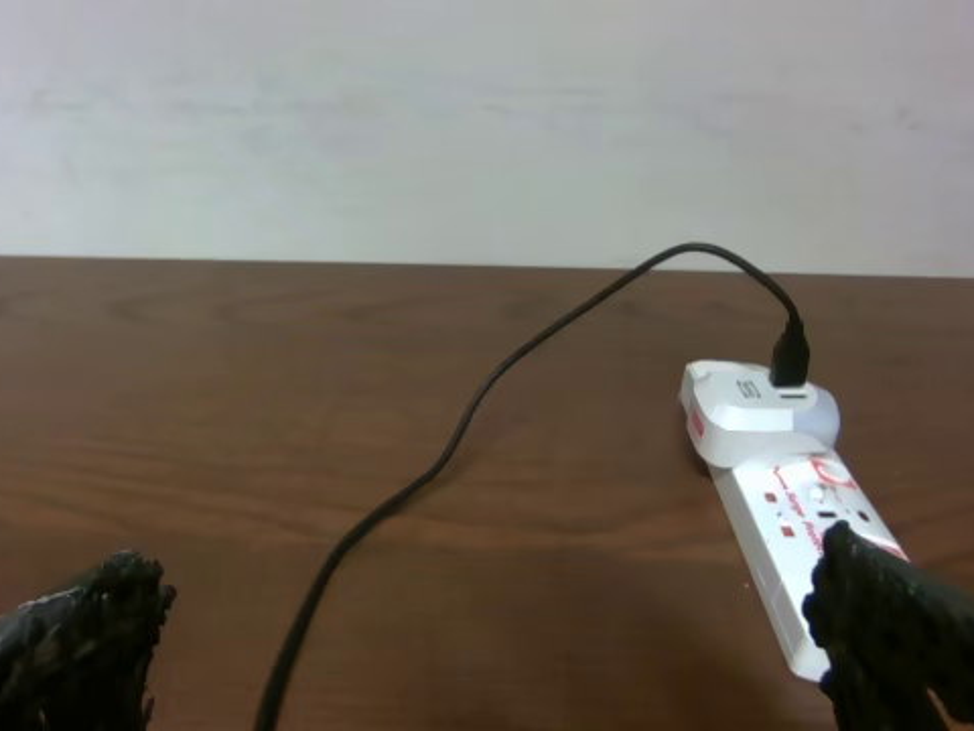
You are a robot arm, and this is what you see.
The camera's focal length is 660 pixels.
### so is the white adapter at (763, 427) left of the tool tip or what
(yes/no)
No

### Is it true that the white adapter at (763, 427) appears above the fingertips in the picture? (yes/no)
Yes

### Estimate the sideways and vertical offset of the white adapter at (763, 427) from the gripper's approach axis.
14.5 cm right; 9.2 cm down

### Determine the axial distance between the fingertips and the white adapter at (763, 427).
20.9 cm

